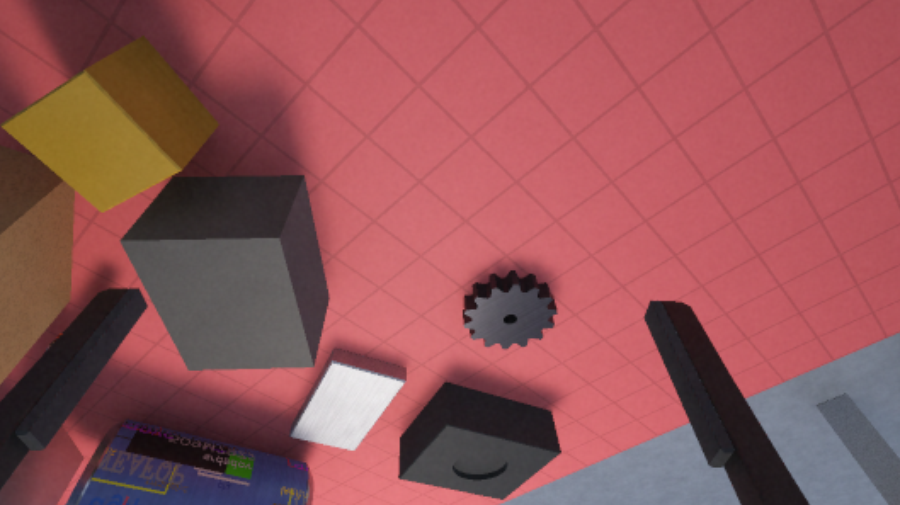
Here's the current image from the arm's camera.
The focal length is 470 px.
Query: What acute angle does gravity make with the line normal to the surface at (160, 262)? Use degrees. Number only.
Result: 0
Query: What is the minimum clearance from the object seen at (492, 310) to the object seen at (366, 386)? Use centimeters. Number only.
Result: 4.4
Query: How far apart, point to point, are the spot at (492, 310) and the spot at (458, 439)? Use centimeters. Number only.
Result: 8.0
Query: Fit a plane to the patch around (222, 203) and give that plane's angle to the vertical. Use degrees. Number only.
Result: 0
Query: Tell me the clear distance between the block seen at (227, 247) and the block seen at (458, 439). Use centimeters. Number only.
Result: 8.2
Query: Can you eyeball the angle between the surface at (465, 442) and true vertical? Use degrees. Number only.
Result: 90
